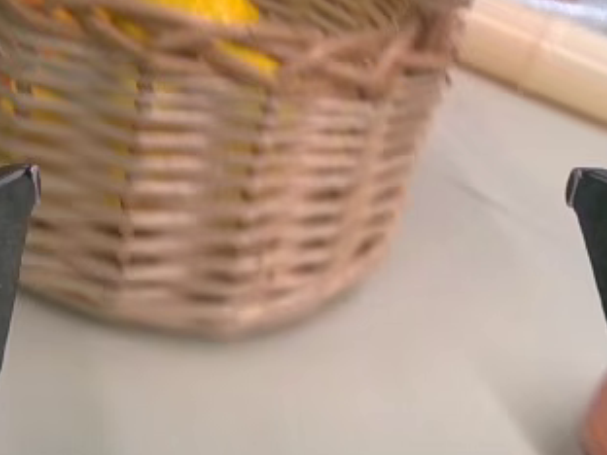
excess range of the spot at pixel column 290, row 279 relative to the spot at pixel column 582, row 193 = 6 in
camera depth of the spot at pixel column 30, row 6 = 8 in
camera depth of the spot at pixel column 522, row 18 = 22 in
distance camera to the spot at pixel column 351, row 261 = 11 in
d(the spot at pixel column 522, row 18, the spot at pixel column 135, row 244) = 17 in
depth at the spot at pixel column 135, row 244 = 9 in
the spot at pixel column 298, row 10 distance from viewpoint = 15 in
Euclidean distance the spot at pixel column 582, row 193 to the spot at pixel column 351, row 261 = 7 in
